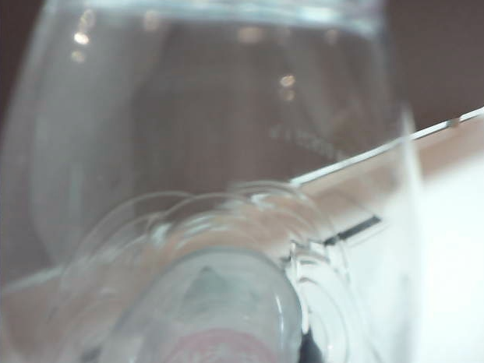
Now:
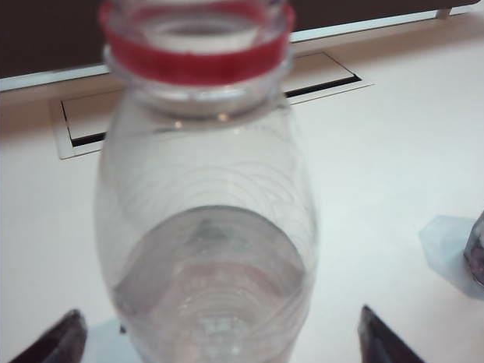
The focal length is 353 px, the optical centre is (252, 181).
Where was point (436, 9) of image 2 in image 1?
[446, 120]
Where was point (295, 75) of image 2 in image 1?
[311, 226]
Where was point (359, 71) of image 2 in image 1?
[380, 209]
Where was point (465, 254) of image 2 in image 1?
out of view
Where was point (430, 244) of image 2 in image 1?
out of view
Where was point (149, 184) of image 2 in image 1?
out of view
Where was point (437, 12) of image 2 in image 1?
[447, 122]
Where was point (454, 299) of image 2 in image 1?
out of view
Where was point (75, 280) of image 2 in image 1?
out of view
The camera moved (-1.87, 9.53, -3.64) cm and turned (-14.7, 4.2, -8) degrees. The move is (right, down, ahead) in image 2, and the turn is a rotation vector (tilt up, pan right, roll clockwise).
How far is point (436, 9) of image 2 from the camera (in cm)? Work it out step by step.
In image 1: (446, 120)
Lens distortion: small
With the camera's turn undone = (446, 120) rotated by (14.7, -4.2, 8) degrees = (439, 53)
Disparity in y = 53 - 9 = 44 px
Pixels from centre = 53 - 181 = -128 px
Depth = (focal length × move down - pixels from centre × move ahead) / disparity = (353 × 9.53 - (-128) × (-3.64)) / 44 = (3364.09 - 465.92) / 44 = 2898.17 / 44 = 65.9 cm
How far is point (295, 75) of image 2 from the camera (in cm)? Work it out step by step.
In image 1: (311, 226)
Lens distortion: small
With the camera's turn undone = (311, 226) rotated by (14.7, -4.2, 8) degrees = (284, 141)
Disparity in y = 141 - 75 = 66 px
Pixels from centre = 141 - 181 = -40 px
Depth = (focal length × move down - pixels from centre × move ahead) / disparity = (353 × 9.53 - (-40) × (-3.64)) / 66 = (3364.09 - 145.6) / 66 = 3218.49 / 66 = 48.8 cm
